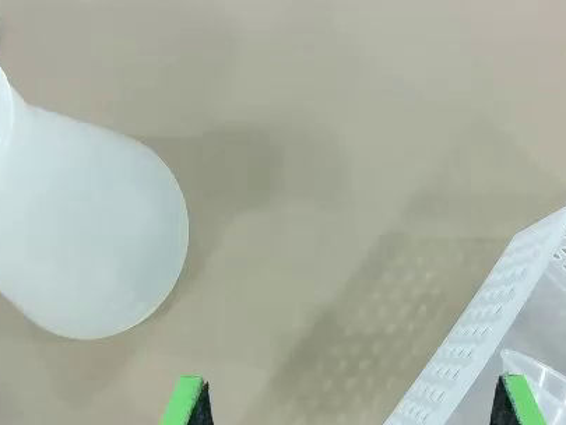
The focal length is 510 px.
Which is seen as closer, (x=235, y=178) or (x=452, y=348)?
(x=452, y=348)

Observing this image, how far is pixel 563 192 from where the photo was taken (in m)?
0.278

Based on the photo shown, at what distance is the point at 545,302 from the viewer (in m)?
0.264

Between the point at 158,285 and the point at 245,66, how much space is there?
13.1 cm

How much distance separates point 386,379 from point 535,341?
93mm

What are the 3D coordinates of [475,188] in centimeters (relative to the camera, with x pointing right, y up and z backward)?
(11.0, 1.5, -27.5)

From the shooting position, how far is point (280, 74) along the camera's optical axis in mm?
279

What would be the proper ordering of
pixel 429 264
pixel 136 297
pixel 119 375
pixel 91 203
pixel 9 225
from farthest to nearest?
pixel 429 264 > pixel 119 375 > pixel 136 297 > pixel 91 203 > pixel 9 225

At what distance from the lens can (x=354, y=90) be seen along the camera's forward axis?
0.280 metres

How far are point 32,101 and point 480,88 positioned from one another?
0.267 m

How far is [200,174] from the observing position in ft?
0.873

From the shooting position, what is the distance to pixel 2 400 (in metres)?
0.237

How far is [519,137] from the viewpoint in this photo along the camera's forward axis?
28.3 centimetres

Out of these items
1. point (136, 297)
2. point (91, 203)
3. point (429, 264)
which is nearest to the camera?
point (91, 203)

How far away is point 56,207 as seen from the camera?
0.451 ft

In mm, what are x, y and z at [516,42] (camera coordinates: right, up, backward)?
(150, 115, -296)

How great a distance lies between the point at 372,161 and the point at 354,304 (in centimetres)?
7.8

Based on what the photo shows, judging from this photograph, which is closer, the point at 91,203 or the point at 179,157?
the point at 91,203

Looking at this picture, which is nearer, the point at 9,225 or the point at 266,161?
the point at 9,225

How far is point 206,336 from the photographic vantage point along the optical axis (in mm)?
251

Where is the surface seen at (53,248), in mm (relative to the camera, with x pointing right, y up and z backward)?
(-72, -10, -147)

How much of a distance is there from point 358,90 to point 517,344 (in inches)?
6.78

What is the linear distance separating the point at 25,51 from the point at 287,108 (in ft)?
0.545
